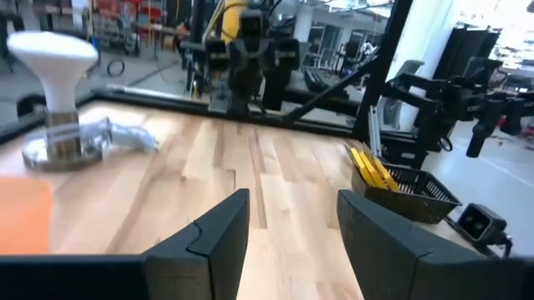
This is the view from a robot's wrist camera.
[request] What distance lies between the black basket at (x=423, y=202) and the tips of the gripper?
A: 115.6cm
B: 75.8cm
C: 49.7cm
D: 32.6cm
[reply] D
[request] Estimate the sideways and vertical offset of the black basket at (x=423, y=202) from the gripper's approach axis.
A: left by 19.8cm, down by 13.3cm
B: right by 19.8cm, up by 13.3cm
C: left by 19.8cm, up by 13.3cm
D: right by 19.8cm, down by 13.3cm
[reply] D
